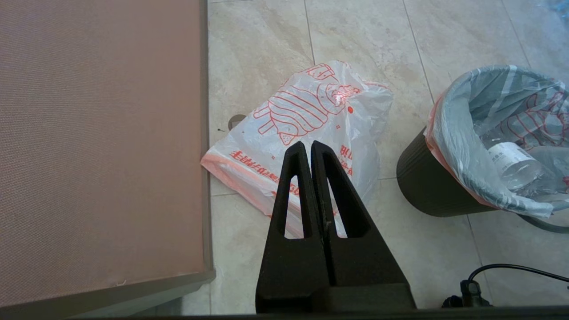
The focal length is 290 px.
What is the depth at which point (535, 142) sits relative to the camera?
522 millimetres

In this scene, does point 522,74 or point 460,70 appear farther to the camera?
point 460,70

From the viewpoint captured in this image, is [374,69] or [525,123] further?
[374,69]

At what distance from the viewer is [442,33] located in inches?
38.48

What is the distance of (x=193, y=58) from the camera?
0.756 meters

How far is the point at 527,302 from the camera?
64.1 centimetres

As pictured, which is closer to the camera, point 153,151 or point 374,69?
point 153,151

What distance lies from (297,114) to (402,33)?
568 mm

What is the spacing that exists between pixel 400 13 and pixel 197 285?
3.454 feet

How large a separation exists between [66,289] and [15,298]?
0.049 metres

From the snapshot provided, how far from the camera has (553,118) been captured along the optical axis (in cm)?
50.2

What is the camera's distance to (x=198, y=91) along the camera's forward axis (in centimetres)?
76.0

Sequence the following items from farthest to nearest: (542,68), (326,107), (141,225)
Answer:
(542,68), (326,107), (141,225)

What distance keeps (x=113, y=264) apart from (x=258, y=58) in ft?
2.397

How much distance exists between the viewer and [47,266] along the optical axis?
0.912ft

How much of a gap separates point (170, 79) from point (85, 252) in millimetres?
372

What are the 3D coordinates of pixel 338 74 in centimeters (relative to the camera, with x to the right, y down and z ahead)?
(12.8, -21.3, 71.3)

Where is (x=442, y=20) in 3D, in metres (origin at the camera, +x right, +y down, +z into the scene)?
(0.542, -0.488, 1.002)

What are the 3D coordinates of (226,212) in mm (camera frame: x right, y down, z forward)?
(-147, 126, 722)

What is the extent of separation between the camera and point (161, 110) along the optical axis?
20.67 inches

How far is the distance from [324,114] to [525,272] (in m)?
0.595

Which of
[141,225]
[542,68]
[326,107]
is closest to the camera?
[141,225]

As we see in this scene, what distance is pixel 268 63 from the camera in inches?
35.90
